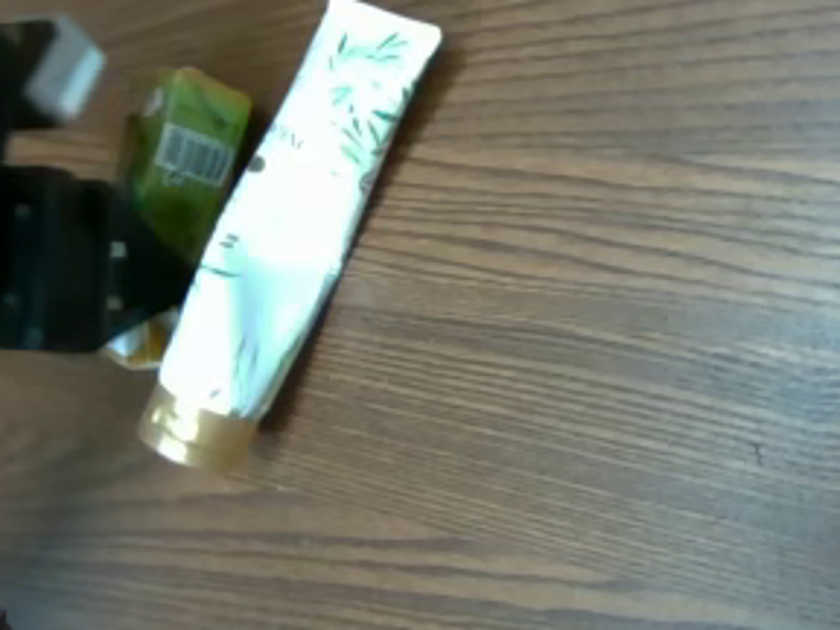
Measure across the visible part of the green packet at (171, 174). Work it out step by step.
Actual size ≈ 7.0 cm
Endpoints: (154, 227), (204, 77)
Size in pixels = √((204 - 154)² + (227 - 77)²) = 158 px
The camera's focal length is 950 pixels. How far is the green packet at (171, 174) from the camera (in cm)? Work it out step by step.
Distance = focal length · actual size / size in pixels = 950 · 7.0 / 158 = 42.1 cm
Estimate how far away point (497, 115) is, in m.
0.397
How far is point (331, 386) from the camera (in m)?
0.432
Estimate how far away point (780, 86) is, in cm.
34.4
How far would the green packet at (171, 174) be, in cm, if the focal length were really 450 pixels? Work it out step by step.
Distance = focal length · actual size / size in pixels = 450 · 7.0 / 158 = 19.9 cm
